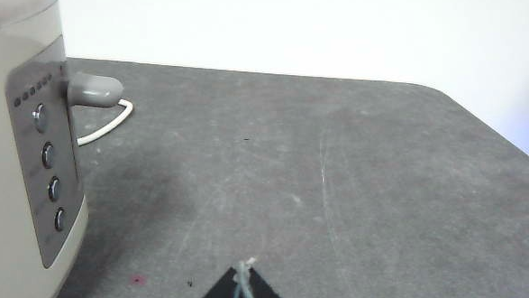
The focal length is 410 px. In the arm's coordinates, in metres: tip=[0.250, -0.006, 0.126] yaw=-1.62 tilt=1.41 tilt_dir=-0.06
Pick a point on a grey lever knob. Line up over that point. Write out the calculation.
Grey lever knob: pixel (95, 90)
Where the gripper would land: below the picture
Error right in the picture ≈ -0.093 m
Error up in the picture ≈ 0.137 m
Picture right, in the arm's axes = (cos(yaw), sin(yaw)) = (cos(-1.62), sin(-1.62)) = (-0.049, -0.999)
Picture up, in the arm's axes = (-sin(yaw), cos(yaw)) = (0.999, -0.049)
Move = error right × picture right + error up × picture up = -0.093 × (-0.049, -0.999) + 0.137 × (0.999, -0.049) = (0.141, 0.086) m
Target = tip + move = (0.250, -0.006) + (0.141, 0.086) = (0.391, 0.080) m
Distance to move = √(0.141² + 0.086²) = 0.165 m
Lined up before moving (within 0.02 m)? 0.165 ≥ 0.02, so no
